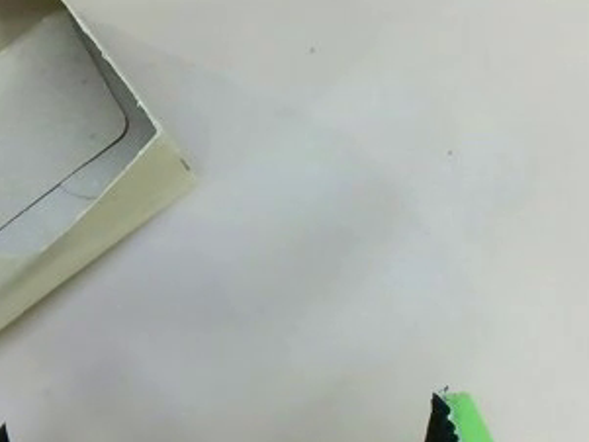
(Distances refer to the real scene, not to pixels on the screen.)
distance from point <333, 347> to point <509, 24> is roughly 13.3 cm
The depth of point <456, 345> is 23.7 cm.
In this image, the depth of point <464, 227> is roughly 24.1 cm.
The z-distance from the camera to point <492, 313> is 23.8 cm.
Point <212, 407> has a depth from the camera of 23.4 cm.
